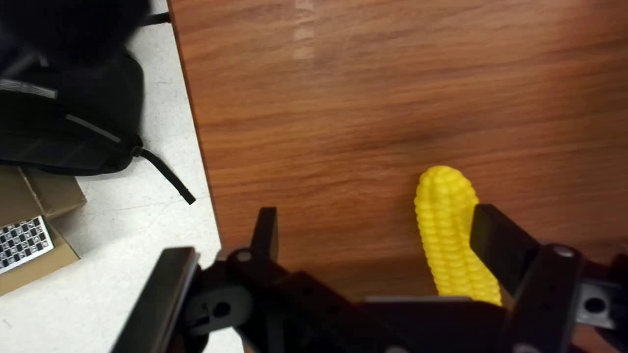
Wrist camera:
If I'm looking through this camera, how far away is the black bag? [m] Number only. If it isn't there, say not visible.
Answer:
0.857
